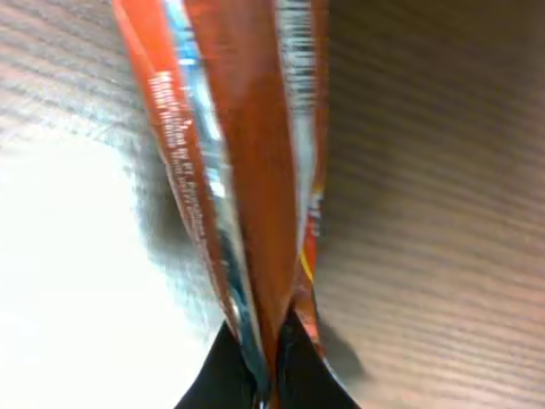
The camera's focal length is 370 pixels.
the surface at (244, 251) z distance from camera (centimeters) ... 6.8
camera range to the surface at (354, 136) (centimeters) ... 9.3
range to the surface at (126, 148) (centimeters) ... 8.3
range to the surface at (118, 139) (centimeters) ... 8.2
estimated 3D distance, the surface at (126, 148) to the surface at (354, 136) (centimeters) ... 5.5
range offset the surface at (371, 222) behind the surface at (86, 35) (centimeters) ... 2.9
